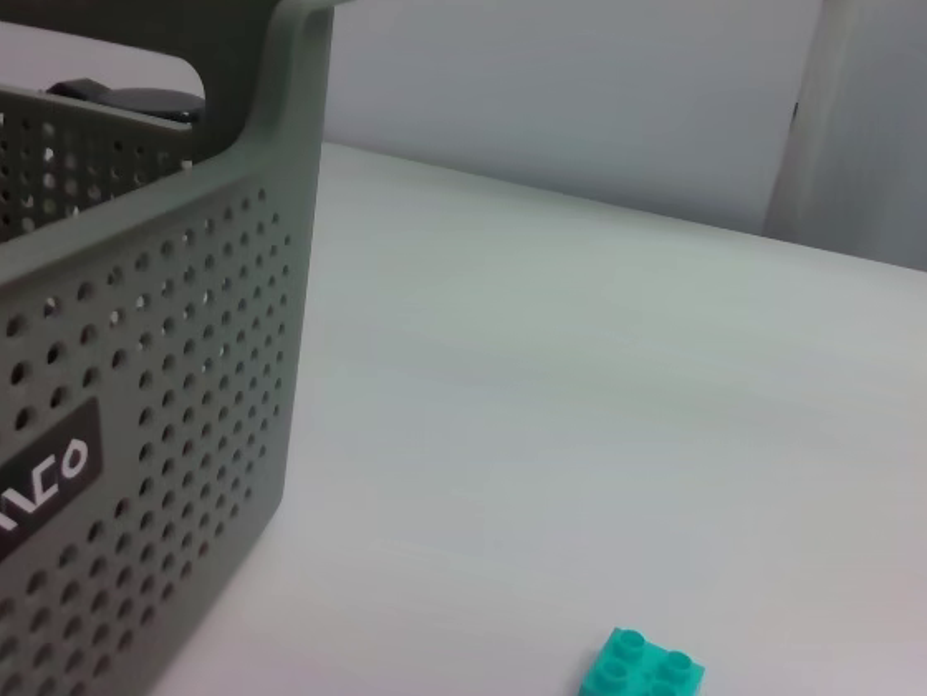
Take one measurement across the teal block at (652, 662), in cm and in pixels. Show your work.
True size: about 3.3 cm
Opposite edges: (591, 662), (694, 662)
Apparent size = 694 - 591 = 103 px
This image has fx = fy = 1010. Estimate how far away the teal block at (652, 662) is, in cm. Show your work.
Distance = focal length * true size / apparent size = 1010 * 3.3 / 103 = 32.4 cm
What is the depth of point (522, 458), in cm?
44.1
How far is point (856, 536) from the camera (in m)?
0.421
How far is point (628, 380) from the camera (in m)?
0.524
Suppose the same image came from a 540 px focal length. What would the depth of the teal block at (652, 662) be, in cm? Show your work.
Distance = focal length * true size / apparent size = 540 * 3.3 / 103 = 17.3 cm
